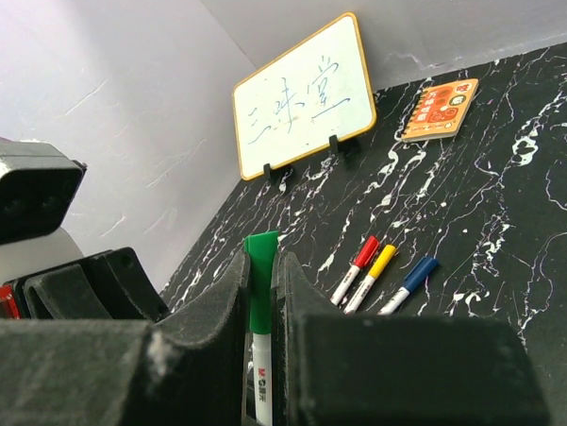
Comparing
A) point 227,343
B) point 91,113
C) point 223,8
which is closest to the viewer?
point 227,343

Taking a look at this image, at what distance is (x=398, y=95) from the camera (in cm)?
61.8

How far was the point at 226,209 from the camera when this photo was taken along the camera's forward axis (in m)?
0.776

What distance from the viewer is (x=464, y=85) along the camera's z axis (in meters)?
0.506

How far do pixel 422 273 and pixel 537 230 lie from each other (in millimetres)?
106

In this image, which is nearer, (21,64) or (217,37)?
(21,64)

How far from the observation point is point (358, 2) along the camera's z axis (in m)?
0.592

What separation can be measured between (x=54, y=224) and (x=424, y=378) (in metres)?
0.201

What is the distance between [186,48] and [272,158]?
0.308 meters

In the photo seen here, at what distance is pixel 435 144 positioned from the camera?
48.2 cm

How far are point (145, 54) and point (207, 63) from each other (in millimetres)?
127

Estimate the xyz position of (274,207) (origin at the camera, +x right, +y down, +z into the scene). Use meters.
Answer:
(-0.016, -0.010, 0.651)

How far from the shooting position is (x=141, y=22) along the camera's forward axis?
715mm

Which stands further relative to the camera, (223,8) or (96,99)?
(223,8)

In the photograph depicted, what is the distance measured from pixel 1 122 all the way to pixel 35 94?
0.227ft

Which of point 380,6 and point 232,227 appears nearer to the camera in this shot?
point 380,6

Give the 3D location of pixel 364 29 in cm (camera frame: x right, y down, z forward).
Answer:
(13.7, -30.8, 62.4)

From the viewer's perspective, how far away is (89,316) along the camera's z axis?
0.159 metres

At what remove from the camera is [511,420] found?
0.096 ft

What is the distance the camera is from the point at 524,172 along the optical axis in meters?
0.368

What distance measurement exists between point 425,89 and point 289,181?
0.885ft

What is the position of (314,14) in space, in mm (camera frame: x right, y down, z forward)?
(55, -352, 658)

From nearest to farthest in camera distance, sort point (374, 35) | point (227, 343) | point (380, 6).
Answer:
point (227, 343)
point (380, 6)
point (374, 35)
